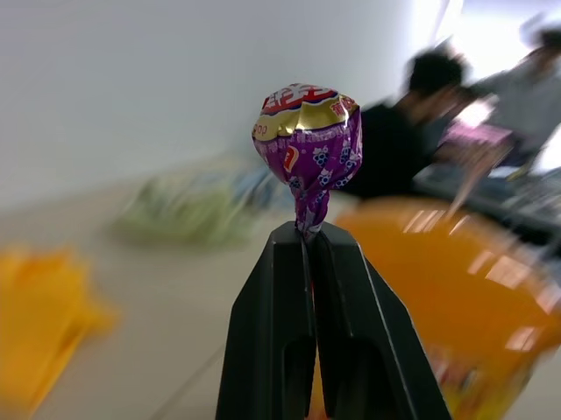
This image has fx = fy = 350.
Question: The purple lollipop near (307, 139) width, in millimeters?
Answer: Just about 24 mm.

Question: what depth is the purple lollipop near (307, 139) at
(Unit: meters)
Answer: Depth: 0.081 m.

